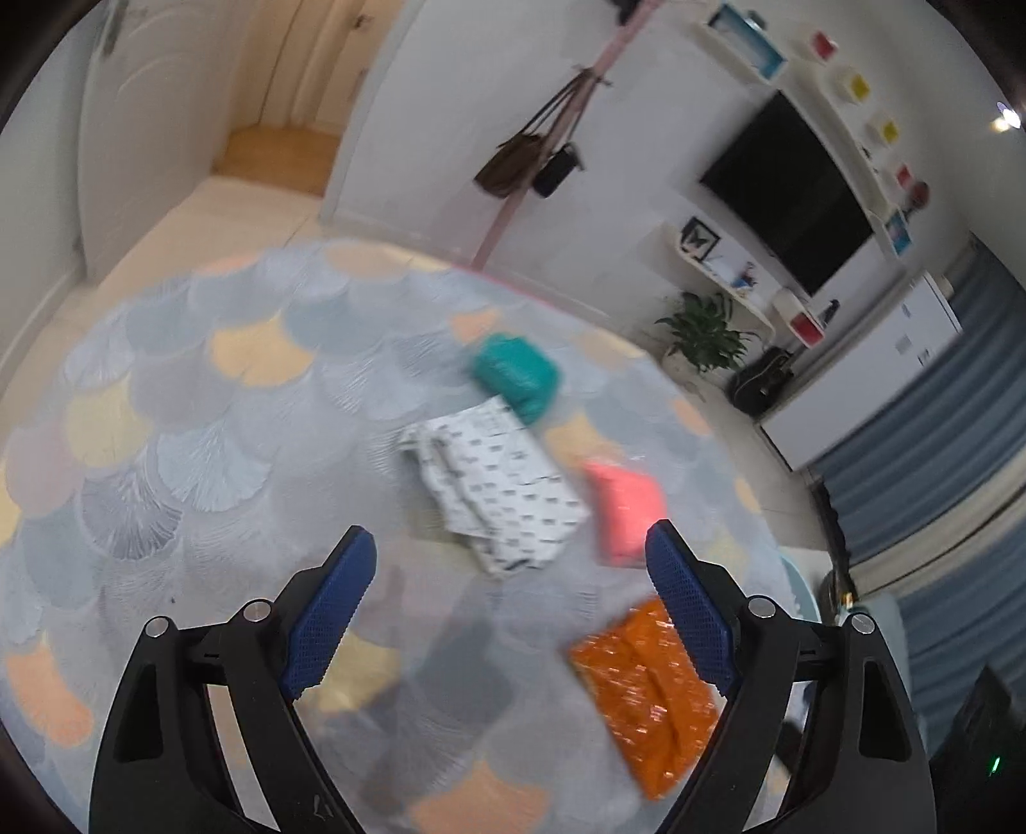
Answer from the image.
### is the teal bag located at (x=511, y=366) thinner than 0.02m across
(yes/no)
no

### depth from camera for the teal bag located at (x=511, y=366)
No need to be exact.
0.22m

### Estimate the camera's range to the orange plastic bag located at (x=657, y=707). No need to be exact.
0.15m

